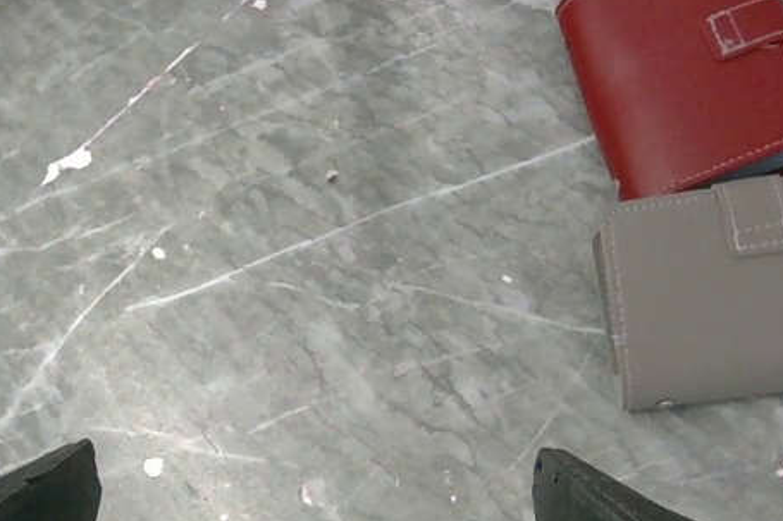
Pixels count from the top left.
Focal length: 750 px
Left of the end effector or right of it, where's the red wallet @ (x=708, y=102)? Right
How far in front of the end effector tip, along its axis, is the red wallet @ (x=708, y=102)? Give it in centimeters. 17.8 centimeters
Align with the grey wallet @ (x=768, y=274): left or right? Right
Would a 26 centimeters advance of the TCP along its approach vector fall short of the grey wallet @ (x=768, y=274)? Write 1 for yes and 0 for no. 0
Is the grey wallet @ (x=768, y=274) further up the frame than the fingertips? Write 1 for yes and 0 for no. 1
